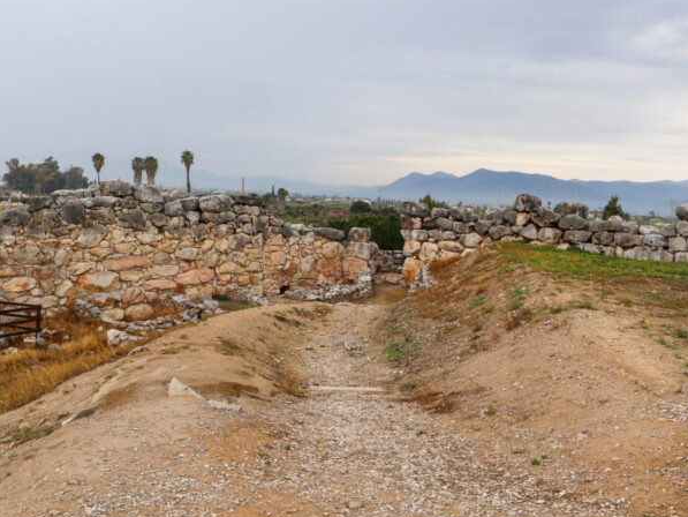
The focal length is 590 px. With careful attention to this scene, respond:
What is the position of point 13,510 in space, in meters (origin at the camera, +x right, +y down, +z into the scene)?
(-2.76, 2.12, 5.09)

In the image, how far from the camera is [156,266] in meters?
18.0

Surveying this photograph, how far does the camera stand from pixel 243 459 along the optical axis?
6125mm

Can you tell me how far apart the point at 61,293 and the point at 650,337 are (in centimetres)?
1473

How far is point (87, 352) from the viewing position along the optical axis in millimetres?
12768

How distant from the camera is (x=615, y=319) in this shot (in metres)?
10.1

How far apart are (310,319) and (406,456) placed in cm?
887

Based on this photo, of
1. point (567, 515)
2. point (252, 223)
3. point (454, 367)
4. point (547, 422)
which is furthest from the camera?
point (252, 223)

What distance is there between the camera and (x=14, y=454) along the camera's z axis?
21.7 feet

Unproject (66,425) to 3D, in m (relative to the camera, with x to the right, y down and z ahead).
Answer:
(-3.31, 2.00, 7.25)

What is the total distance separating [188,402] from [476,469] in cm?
368

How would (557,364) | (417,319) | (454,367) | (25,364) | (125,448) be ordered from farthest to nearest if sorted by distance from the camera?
(417,319) > (25,364) > (454,367) > (557,364) > (125,448)

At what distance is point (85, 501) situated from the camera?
509 cm

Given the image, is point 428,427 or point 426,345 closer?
point 428,427

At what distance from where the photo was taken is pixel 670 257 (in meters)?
18.7

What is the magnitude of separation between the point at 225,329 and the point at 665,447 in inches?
331

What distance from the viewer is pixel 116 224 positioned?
57.4ft

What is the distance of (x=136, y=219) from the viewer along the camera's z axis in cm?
1775

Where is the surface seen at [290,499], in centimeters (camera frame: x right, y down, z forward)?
(-47, 219, 533)

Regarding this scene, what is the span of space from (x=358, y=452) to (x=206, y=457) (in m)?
1.80

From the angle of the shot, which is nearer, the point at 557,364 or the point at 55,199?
the point at 557,364

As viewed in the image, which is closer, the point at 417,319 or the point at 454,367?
the point at 454,367

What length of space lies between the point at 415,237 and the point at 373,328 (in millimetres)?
6916
